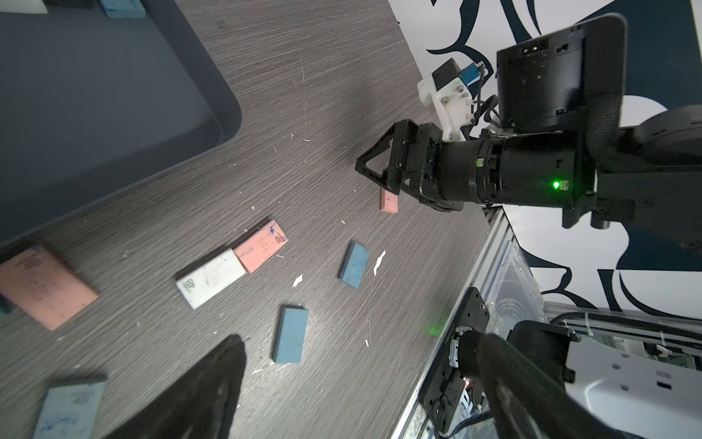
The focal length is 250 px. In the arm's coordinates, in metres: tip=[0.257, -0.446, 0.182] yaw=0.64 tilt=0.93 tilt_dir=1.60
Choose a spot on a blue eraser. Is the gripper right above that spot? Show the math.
Blue eraser: at (293, 316)
Going straight down, the gripper lands at: (247, 309)
Error right in the image ≈ 0.041 m
Error up in the image ≈ -0.008 m
Image right, in the arm's axes = (cos(yaw), sin(yaw)) = (cos(0.64), sin(0.64)) = (0.802, 0.597)
Image up, in the arm's axes = (-sin(yaw), cos(yaw)) = (-0.597, 0.802)
Move = error right · image right + error up · image up = 0.041 · (0.802, 0.597) + (-0.008) · (-0.597, 0.802) = (0.038, 0.018) m
Target = tip + move = (0.257, -0.446) + (0.038, 0.018) = (0.295, -0.428) m
Distance to move = √(0.038² + 0.018²) = 0.042 m
Lined up (within 0.02 m)? 0.042 ≥ 0.02, so no
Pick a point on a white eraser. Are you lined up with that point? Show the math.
White eraser: at (198, 285)
Going straight down, the gripper lands at: (247, 309)
Error right in the image ≈ -0.041 m
Error up in the image ≈ 0.020 m
Image right, in the arm's axes = (cos(yaw), sin(yaw)) = (cos(0.64), sin(0.64)) = (0.802, 0.597)
Image up, in the arm's axes = (-sin(yaw), cos(yaw)) = (-0.597, 0.802)
Move = error right · image right + error up · image up = -0.041 · (0.802, 0.597) + 0.020 · (-0.597, 0.802) = (-0.045, -0.008) m
Target = tip + move = (0.257, -0.446) + (-0.045, -0.008) = (0.212, -0.454) m
Distance to move = √((-0.045)² + (-0.008)²) = 0.046 m
Lined up (within 0.02 m)? 0.046 ≥ 0.02, so no
